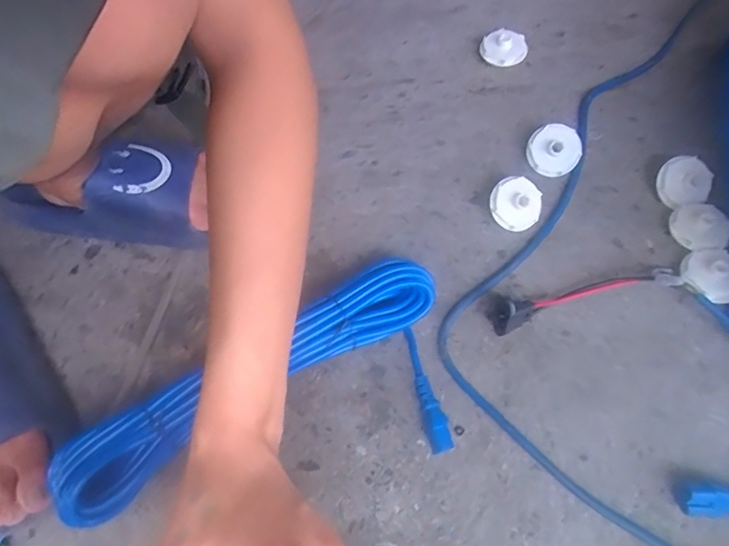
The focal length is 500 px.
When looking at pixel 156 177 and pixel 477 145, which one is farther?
pixel 477 145

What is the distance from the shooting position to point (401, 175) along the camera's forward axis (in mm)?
560

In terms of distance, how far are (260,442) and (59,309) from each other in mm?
351

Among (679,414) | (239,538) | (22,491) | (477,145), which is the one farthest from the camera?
(477,145)

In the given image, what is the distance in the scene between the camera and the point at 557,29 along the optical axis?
64.5 centimetres

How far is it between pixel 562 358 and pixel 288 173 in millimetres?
312

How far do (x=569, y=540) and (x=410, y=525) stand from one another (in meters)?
0.127

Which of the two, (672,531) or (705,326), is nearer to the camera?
(672,531)

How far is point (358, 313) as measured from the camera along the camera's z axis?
442 millimetres

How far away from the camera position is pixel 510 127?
0.574 metres

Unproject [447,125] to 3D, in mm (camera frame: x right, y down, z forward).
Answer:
(96, -171, 583)

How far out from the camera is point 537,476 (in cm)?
42.2

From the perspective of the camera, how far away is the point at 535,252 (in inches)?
19.98

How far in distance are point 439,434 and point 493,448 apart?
2.12 inches

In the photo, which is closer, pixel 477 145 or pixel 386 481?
pixel 386 481

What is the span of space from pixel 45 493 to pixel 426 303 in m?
0.346

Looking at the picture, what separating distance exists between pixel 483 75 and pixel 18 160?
0.542 meters

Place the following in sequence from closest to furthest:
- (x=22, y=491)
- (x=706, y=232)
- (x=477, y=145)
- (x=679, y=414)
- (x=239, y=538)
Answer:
(x=239, y=538)
(x=22, y=491)
(x=679, y=414)
(x=706, y=232)
(x=477, y=145)

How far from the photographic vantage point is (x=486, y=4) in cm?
65.3

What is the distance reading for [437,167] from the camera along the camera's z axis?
0.558 metres

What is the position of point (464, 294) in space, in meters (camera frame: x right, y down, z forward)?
(0.098, 0.021, 0.491)

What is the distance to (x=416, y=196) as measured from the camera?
1.789ft

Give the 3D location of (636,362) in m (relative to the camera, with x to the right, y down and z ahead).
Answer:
(0.249, 0.082, 0.461)
